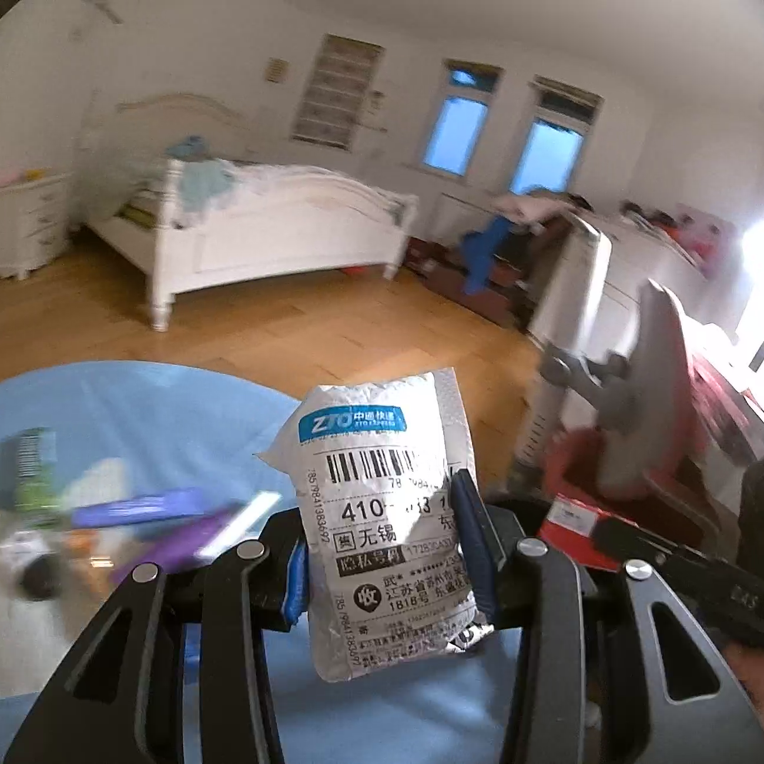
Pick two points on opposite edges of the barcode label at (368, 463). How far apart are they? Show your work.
Physical size ~ 2.5 cm
Opposite edges: (328, 468), (414, 459)
Size in the image = sqrt((414 - 328)**2 + (468 - 459)**2) = 86 px
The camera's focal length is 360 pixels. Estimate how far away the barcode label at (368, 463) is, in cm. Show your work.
Depth = focal length * physical size / size in the image = 360 * 2.5 / 86 = 10.5 cm
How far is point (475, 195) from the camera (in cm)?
301.5
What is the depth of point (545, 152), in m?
2.58
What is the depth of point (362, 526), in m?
0.09
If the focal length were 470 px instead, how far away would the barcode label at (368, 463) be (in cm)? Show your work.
Depth = focal length * physical size / size in the image = 470 * 2.5 / 86 = 13.7 cm
